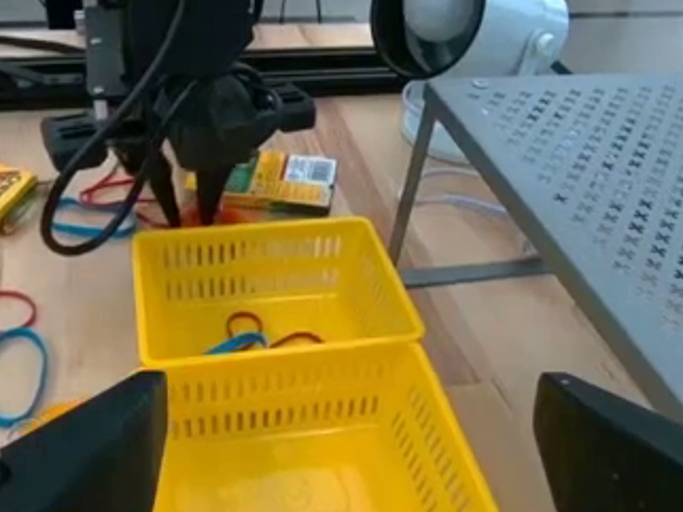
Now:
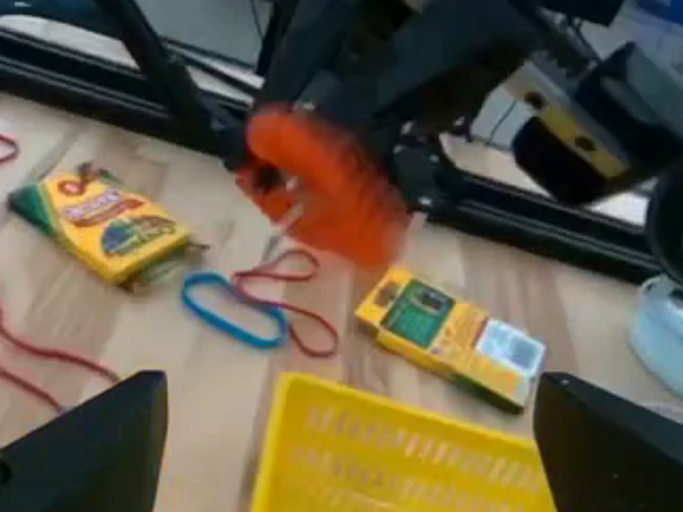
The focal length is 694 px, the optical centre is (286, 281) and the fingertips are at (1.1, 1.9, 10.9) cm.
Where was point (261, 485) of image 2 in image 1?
[138, 303]
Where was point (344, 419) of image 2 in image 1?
[190, 252]
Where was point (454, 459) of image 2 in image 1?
[282, 251]
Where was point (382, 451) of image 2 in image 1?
[226, 265]
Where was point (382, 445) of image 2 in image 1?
[224, 260]
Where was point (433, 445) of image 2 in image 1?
[263, 246]
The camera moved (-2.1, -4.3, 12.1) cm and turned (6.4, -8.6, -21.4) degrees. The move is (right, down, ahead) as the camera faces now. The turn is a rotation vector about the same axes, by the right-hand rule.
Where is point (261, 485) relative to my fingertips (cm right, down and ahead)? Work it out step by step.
Same point in image 1: (138, 303)
Lens distortion: small
With the camera's turn undone = (138, 303) rotated by (-6.4, 8.6, 21.4) degrees = (229, 342)
Shift in y = 342 - 485 = -143 px
Pixels from centre = 342 - 281 = 61 px
Depth = (focal length × move down - pixels from centre × move ahead) / shift = (694 × (-4.3) - 61 × 12.1) / (-143) = (-2984.2 - 738.1) / (-143) = -3722.3 / (-143) = 26.0 cm
Right of the camera = (x - centre x) × depth / focal length = (261 - 286) × 26.0 / 694 = -0.9 cm
Down from the camera = (y - centre y) × depth / focal length = (485 - 281) × 26.0 / 694 = 7.6 cm
From the fingertips = (right, down, depth) - fingertips = (-0.9, 7.6, 26.0) - (1.1, 1.9, 10.9) = (-2.0, 5.7, 15.1) cm
Would closing now pinch that exact spot? no
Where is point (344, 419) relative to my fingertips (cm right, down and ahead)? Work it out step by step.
Same point in image 1: (190, 252)
Lens distortion: small
With the camera's turn undone = (190, 252) rotated by (-6.4, 8.6, 21.4) degrees = (295, 314)
Shift in y = 314 - 419 = -105 px
Pixels from centre = 314 - 281 = 33 px
Depth = (focal length × move down - pixels from centre × move ahead) / shift = (694 × (-4.3) - 33 × 12.1) / (-105) = (-2984.2 - 399.3) / (-105) = -3383.5 / (-105) = 32.2 cm
Right of the camera = (x - centre x) × depth / focal length = (344 - 286) × 32.2 / 694 = 2.7 cm
Down from the camera = (y - centre y) × depth / focal length = (419 - 281) × 32.2 / 694 = 6.4 cm
From the fingertips = (right, down, depth) - fingertips = (2.7, 6.4, 32.2) - (1.1, 1.9, 10.9) = (1.6, 4.5, 21.3) cm
Would closing now pinch that exact spot? no
